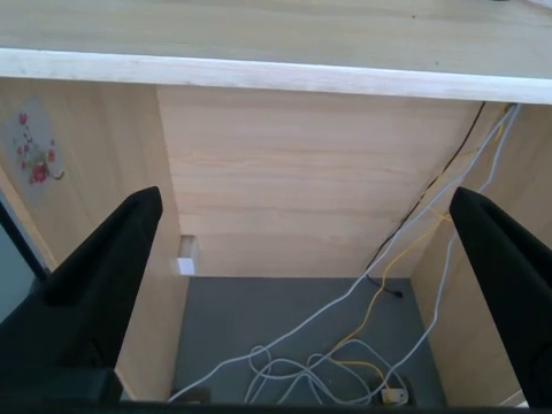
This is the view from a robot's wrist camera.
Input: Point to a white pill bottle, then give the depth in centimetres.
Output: not found
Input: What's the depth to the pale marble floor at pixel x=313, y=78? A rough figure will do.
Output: pale marble floor not visible
